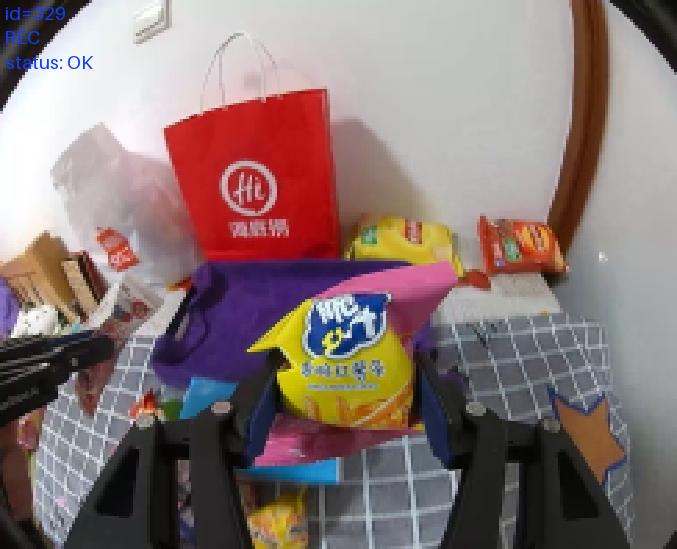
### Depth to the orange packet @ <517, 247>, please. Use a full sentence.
The camera sees the orange packet @ <517, 247> at a depth of 401 millimeters.

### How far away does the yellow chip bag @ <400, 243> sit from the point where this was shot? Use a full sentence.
The distance between the camera and the yellow chip bag @ <400, 243> comes out to 412 millimeters.

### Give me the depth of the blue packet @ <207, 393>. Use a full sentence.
Measured from the camera, the blue packet @ <207, 393> is 216 millimeters away.

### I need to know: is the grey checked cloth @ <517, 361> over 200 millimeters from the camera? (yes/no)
Yes

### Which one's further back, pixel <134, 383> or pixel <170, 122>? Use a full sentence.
When pixel <134, 383> and pixel <170, 122> are compared by camera distance, the farther is pixel <170, 122>.

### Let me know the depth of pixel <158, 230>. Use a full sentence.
Measured from the camera, pixel <158, 230> is 364 millimeters away.

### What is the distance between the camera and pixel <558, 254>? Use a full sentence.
Judging by eye, pixel <558, 254> is 389 millimeters from the camera.

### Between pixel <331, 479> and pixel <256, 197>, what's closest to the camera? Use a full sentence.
Looking at pixel <331, 479> and pixel <256, 197>, what sits nearer the lens is pixel <331, 479>.

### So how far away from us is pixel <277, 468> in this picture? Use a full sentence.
The picture puts pixel <277, 468> at a depth of 169 millimeters.

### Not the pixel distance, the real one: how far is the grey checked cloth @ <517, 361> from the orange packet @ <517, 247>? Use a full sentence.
distance from the grey checked cloth @ <517, 361> to the orange packet @ <517, 247> is roughly 221 millimeters

